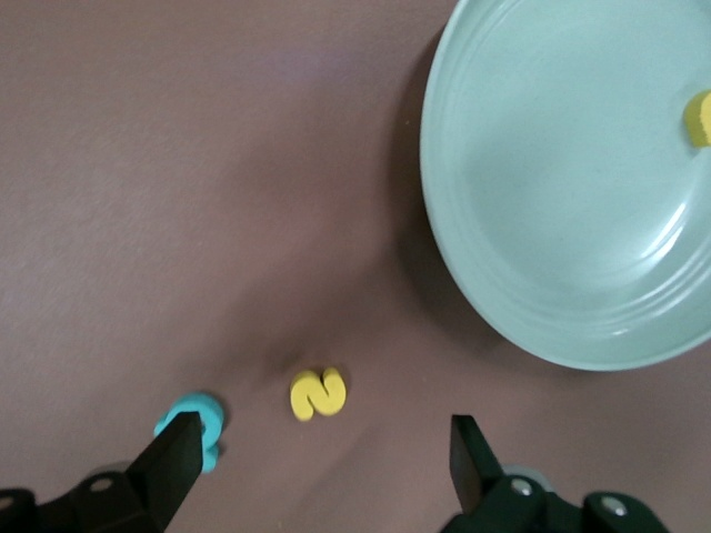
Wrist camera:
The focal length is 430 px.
How far ahead along the tool axis is the plate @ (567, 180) from the TCP? Round it. Use a full sentence. Depth-wise, along the approach, the plate lies in front of the fingers by 0.05 metres.
Is the plate located on the left relative to the gripper in this image? (yes/no) No
In image space from the wrist cam, does the gripper go up or down toward the plate? Use a full sentence. The gripper, to aim squarely at the plate, must move in the image up.
